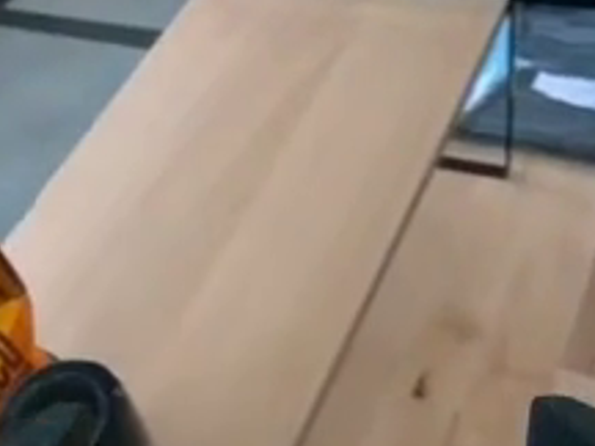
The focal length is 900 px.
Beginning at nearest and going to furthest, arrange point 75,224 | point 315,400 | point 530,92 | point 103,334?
point 315,400 → point 103,334 → point 75,224 → point 530,92

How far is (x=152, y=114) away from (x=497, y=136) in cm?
26.6

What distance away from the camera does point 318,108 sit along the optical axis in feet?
1.617

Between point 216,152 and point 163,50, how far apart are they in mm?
105

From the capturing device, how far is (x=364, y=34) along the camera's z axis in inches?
20.83

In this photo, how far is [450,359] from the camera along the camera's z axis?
1.795 ft

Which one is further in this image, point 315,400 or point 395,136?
point 395,136

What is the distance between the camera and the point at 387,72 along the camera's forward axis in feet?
1.651

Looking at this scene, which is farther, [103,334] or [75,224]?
[75,224]

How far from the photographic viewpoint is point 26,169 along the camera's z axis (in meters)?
1.964

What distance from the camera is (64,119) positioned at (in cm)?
205.7

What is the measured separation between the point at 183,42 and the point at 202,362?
0.781ft

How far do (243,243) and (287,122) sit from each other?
0.280ft

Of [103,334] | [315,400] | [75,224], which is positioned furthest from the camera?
[75,224]

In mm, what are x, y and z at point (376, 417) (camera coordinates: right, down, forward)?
(45, 115, 527)

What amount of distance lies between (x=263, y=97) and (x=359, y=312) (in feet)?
0.527

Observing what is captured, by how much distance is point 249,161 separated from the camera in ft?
1.554

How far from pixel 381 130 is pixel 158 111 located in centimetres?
13.1

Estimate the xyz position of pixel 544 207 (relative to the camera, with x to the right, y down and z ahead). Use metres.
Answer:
(0.163, -0.009, 0.615)

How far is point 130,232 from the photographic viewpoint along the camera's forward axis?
453 mm

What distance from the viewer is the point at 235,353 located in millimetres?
392

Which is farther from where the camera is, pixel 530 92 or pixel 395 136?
pixel 530 92

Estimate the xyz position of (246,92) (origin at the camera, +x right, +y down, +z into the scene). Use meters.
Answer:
(-0.030, -0.074, 0.513)
